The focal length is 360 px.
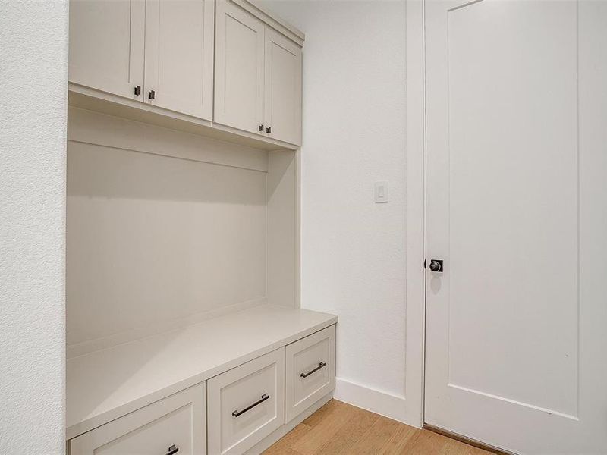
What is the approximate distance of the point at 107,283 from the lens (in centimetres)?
168

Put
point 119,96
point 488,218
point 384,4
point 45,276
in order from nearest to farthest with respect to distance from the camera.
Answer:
point 45,276 → point 119,96 → point 488,218 → point 384,4

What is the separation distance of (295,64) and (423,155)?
103 cm

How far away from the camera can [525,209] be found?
64.0 inches

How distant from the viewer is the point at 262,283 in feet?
8.11

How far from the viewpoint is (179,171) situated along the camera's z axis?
1967mm

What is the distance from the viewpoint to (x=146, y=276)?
1.83 m

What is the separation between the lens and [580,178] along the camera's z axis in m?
1.51

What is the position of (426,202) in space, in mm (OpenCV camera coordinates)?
(643, -133, 1888)

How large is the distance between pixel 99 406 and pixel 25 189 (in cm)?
73

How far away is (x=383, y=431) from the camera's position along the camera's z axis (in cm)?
187

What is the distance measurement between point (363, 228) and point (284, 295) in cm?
72

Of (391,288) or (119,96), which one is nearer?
(119,96)

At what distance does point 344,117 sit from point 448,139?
2.14 feet

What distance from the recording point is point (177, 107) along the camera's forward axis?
1.62 metres

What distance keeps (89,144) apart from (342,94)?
1385 millimetres

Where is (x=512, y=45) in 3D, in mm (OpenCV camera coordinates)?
(961, -838, 1645)

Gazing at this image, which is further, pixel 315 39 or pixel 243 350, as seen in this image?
pixel 315 39

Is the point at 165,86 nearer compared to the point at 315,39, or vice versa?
the point at 165,86

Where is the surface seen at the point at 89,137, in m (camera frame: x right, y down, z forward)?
(-0.92, -0.39, 1.59)

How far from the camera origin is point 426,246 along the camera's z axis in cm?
189

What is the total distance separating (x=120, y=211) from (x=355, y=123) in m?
1.36

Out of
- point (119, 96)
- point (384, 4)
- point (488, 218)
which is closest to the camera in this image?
point (119, 96)
